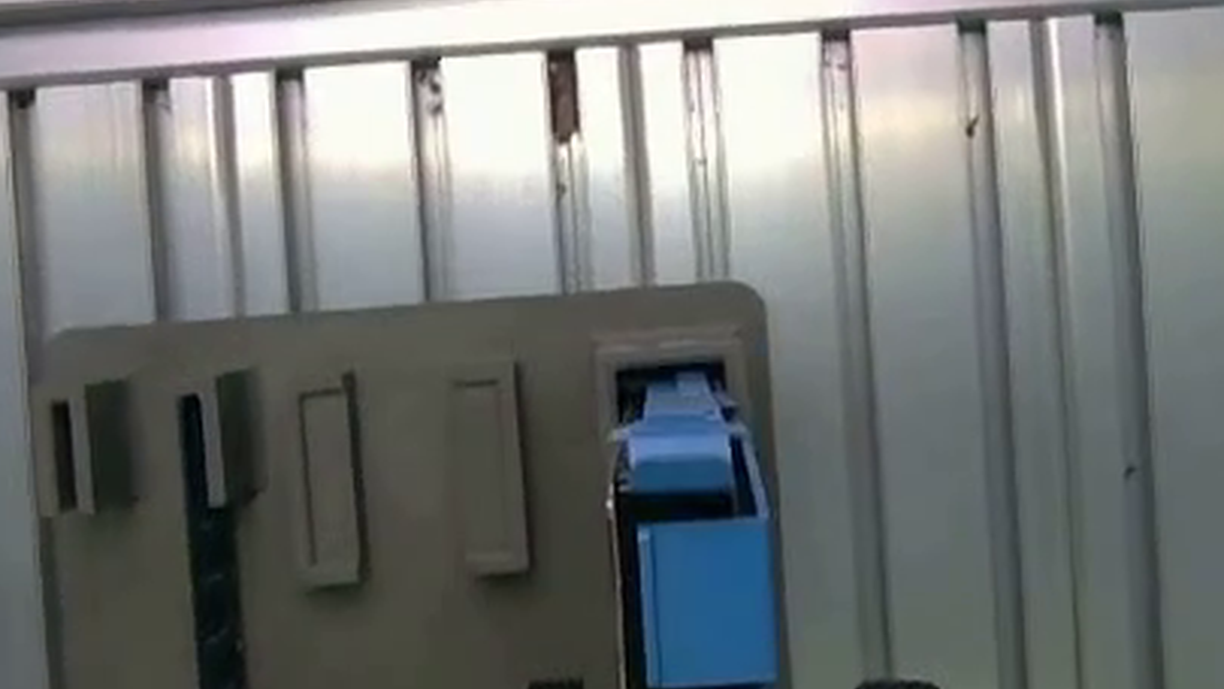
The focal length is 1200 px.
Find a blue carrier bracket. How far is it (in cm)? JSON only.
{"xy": [696, 509], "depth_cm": 19.0}
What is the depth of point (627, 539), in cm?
19.0
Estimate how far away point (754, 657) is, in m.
0.189
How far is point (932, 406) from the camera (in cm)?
34.9
